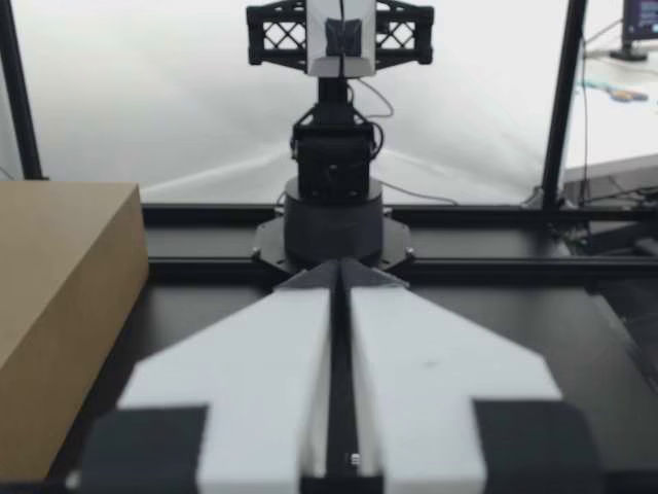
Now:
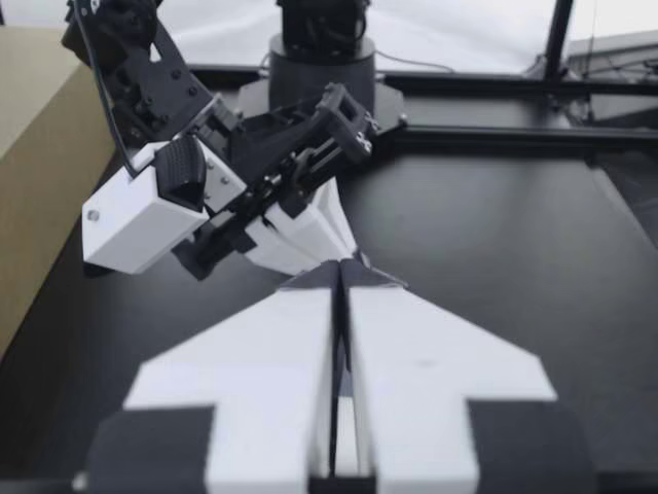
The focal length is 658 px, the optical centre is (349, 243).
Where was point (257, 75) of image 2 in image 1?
[273, 213]
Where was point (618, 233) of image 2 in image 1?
[622, 360]
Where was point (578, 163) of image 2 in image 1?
[579, 290]
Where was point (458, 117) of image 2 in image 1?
[462, 248]
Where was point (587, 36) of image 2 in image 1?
[581, 164]
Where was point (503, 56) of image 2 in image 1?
[503, 187]
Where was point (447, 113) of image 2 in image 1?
[452, 245]
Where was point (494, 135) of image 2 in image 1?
[497, 265]
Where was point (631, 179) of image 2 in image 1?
[632, 305]
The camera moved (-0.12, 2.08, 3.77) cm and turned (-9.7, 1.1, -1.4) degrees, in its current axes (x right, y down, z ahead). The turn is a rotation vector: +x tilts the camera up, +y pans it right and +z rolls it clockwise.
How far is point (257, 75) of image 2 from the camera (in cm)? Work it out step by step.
Match in image 1: (273, 213)
Lens distortion: small
With the camera's turn undone = (273, 213) rotated by (9.7, -1.1, 1.4) degrees = (260, 97)
Parallax in y = 97 - 75 = 22 px
Pixels from centre = 97 - 243 = -146 px
Depth = (focal length · move down - pixels from centre · move ahead) / parallax = (658 · 2.08 - (-146) · 3.77) / 22 = (1368.64 - (-550.42)) / 22 = 1919.06 / 22 = 87.2 cm
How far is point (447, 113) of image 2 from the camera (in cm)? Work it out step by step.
Match in image 1: (452, 245)
Lens distortion: small
With the camera's turn undone = (452, 245) rotated by (9.7, -1.1, 1.4) degrees = (442, 135)
Parallax in y = 135 - 113 = 22 px
Pixels from centre = 135 - 243 = -108 px
Depth = (focal length · move down - pixels from centre · move ahead) / parallax = (658 · 2.08 - (-108) · 3.77) / 22 = (1368.64 - (-407.16)) / 22 = 1775.8 / 22 = 80.7 cm
